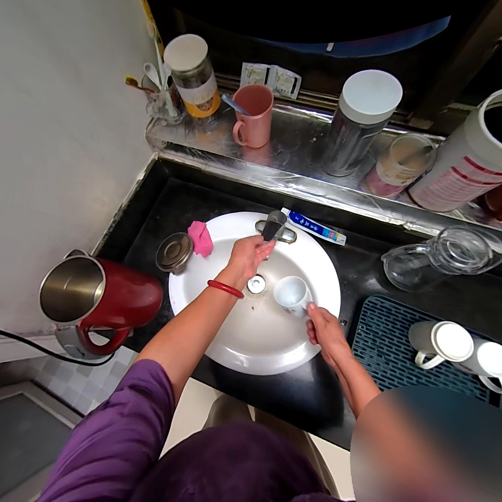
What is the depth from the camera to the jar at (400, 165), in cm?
46.2
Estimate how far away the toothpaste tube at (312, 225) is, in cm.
64.8
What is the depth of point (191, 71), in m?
0.477
